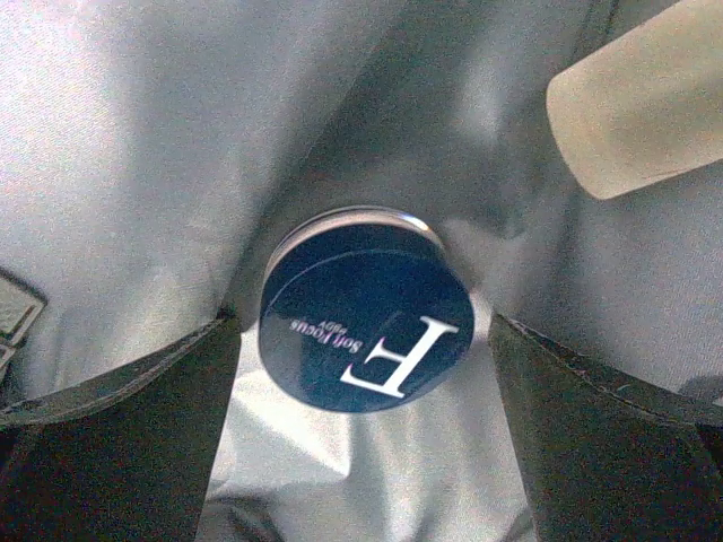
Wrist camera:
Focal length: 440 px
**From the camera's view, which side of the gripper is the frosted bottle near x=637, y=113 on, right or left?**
right

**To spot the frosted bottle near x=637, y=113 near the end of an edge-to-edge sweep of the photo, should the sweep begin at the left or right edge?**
left

